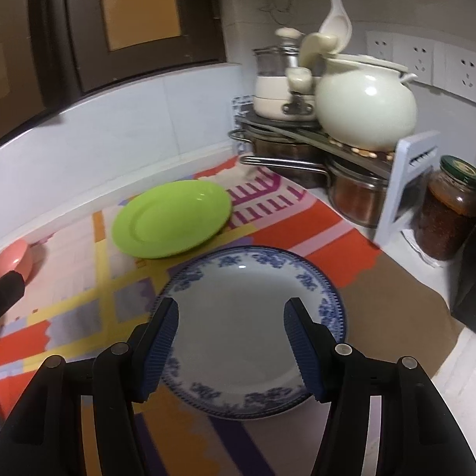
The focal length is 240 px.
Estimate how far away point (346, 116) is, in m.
0.239
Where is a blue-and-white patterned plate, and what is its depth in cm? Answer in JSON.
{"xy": [247, 281], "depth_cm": 29.2}
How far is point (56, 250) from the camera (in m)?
0.391
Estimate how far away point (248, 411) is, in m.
0.169
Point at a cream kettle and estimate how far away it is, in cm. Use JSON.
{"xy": [366, 110], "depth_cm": 21.7}
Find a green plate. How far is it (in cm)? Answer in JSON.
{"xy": [171, 219], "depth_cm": 41.1}
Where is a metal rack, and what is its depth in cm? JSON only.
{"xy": [305, 134], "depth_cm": 33.9}
